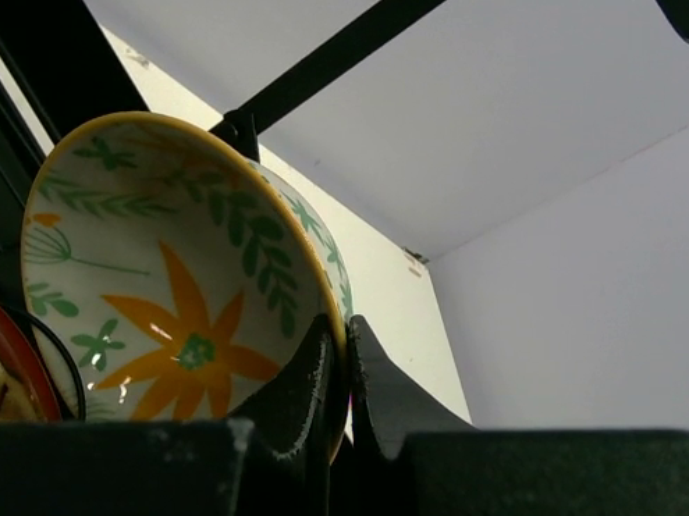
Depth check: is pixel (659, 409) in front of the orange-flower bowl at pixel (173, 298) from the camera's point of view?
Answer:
no
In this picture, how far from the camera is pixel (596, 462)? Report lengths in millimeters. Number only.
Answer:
33
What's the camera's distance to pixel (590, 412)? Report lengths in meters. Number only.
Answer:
0.604
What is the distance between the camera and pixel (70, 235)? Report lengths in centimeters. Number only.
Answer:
18.7
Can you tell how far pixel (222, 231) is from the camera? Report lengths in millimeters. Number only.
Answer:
192
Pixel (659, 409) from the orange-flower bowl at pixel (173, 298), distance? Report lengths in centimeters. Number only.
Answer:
55.5
